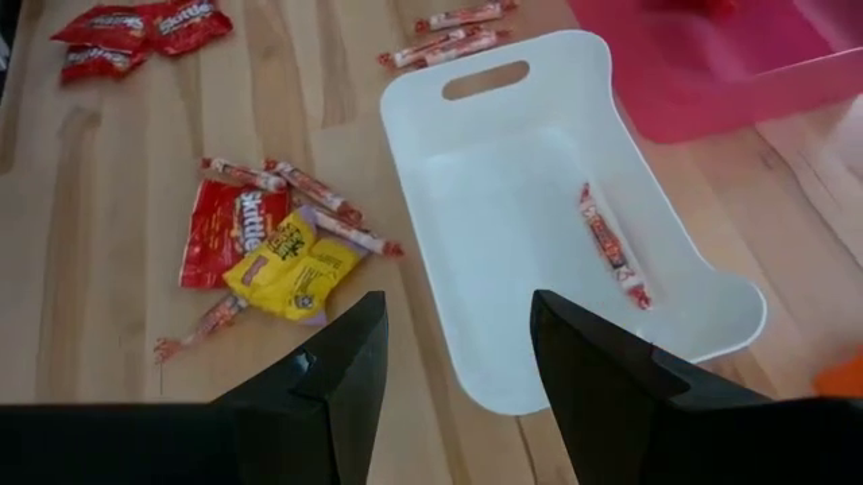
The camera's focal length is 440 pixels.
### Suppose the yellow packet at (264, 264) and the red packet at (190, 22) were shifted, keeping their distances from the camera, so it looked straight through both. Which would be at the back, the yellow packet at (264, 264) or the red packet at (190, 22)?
The red packet.

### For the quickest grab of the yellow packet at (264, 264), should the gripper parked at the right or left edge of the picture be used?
Left.

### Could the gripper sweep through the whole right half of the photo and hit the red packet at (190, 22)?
No.

